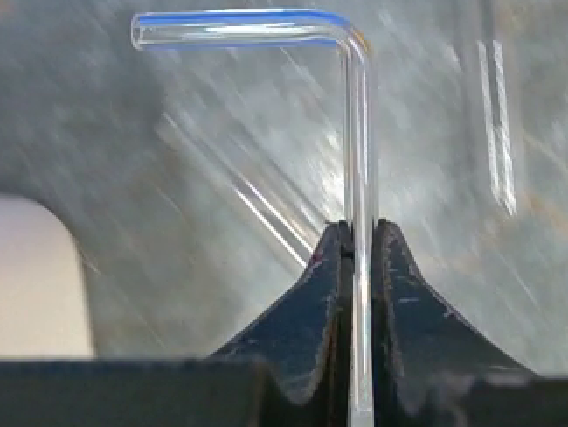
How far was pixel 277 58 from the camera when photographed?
27.0 cm

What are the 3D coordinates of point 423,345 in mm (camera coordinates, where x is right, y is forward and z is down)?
(17, 83, 16)

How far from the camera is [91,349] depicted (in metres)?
0.316

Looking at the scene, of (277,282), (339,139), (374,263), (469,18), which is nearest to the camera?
(374,263)

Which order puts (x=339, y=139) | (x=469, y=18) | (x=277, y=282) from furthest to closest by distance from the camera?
(x=277, y=282) → (x=339, y=139) → (x=469, y=18)

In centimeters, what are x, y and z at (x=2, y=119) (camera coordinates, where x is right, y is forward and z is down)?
(-11.9, 30.6, -4.0)

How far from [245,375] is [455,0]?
23.9 centimetres

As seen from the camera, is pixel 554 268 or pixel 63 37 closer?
pixel 554 268

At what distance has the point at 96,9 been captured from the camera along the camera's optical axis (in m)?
0.285

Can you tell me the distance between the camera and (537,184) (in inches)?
10.06

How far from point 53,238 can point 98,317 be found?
0.042 metres

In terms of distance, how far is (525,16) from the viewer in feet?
0.798

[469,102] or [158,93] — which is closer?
[469,102]

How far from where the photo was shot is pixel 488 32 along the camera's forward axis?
0.248 metres

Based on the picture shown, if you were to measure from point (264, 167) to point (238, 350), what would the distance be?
7.80 inches

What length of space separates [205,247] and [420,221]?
0.297 ft

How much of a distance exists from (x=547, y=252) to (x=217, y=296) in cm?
13.7

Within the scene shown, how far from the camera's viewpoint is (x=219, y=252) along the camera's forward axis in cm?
29.4

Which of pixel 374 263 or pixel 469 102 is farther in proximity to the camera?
pixel 469 102

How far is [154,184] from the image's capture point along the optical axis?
0.967 feet

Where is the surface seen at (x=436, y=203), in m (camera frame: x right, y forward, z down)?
(0.060, 0.267, -0.004)

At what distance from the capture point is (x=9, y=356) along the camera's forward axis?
256 millimetres
